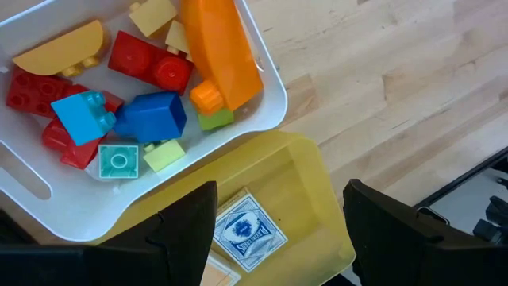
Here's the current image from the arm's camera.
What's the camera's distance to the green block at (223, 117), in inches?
Roughly 9 inches from the viewpoint.
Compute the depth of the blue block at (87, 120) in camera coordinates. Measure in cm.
About 17 centimeters.
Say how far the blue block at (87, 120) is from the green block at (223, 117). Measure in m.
The distance is about 0.10 meters.
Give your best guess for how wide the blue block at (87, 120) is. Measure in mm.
The blue block at (87, 120): about 30 millimeters.
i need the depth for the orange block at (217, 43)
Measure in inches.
Its depth is about 7 inches.
